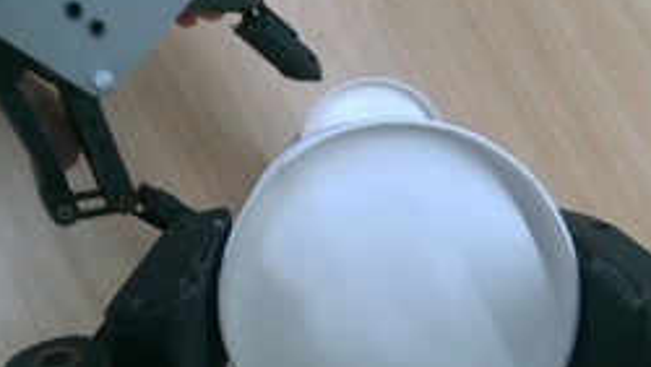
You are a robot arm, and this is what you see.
Along the viewing direction, how far away is the spot at (63, 360)? 6.7 centimeters or so.
Quick check: how far is the spot at (58, 95) from the spot at (63, 360)? Around 17.8 centimeters.
Tell me the distance from the viewpoint to the spot at (441, 347). I'd say 8.6 centimeters.
Compute the depth of the spot at (332, 245) in camera coordinates. 8.7 centimeters, roughly.
If I'm looking through this camera, how far away is the spot at (339, 334)? It's 8.6 centimeters away.
How much distance separates the camera from the spot at (345, 201)? 8.7 centimeters or so.
depth of the spot at (58, 95) About 22.0 centimeters from the camera.
Depth reading at the spot at (462, 19)? Somewhere near 39.4 centimeters.
